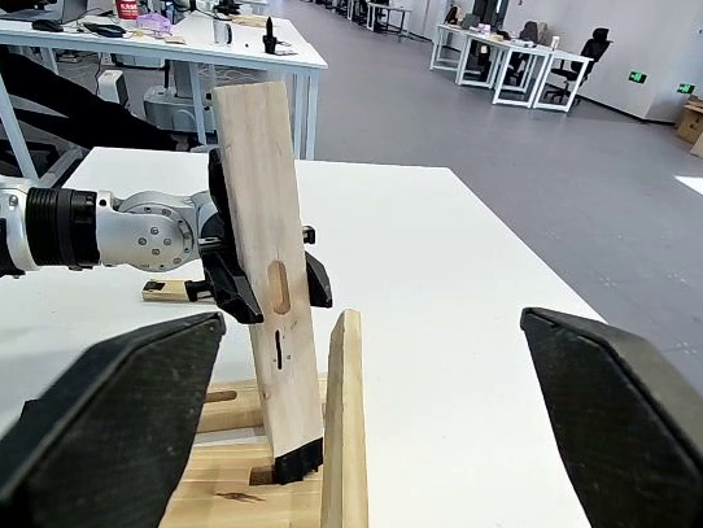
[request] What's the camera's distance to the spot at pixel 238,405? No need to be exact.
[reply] 12 inches
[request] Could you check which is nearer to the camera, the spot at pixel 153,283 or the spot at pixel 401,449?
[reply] The spot at pixel 401,449
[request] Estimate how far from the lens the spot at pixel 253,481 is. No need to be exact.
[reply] 10 inches
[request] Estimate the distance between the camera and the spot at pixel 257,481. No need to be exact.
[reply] 10 inches
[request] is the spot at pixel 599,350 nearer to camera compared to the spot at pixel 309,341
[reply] Yes
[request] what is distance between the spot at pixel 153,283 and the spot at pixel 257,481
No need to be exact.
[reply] 10 inches
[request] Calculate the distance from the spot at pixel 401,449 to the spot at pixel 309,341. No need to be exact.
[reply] 5 inches
